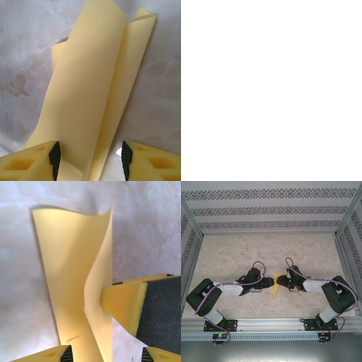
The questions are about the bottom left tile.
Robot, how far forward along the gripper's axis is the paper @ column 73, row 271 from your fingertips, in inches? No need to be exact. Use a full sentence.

The remaining forward travel before the fingers are even with the paper @ column 73, row 271 is 3 inches.

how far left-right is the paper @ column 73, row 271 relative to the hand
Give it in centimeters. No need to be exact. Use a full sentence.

The sideways correction needed to align the end effector with the paper @ column 73, row 271 is 3 centimeters to the left.

